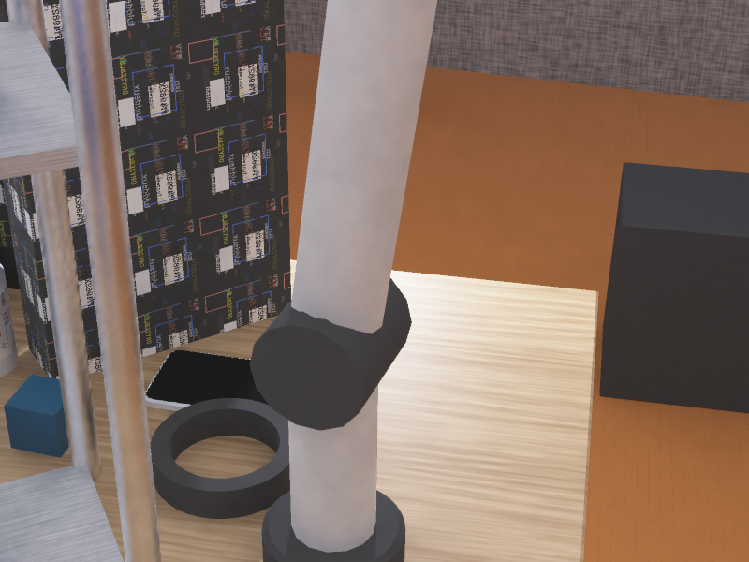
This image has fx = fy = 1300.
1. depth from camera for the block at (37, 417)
90.0 cm
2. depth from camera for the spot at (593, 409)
208.8 cm
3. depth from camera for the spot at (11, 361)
100.1 cm
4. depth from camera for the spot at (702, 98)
315.1 cm
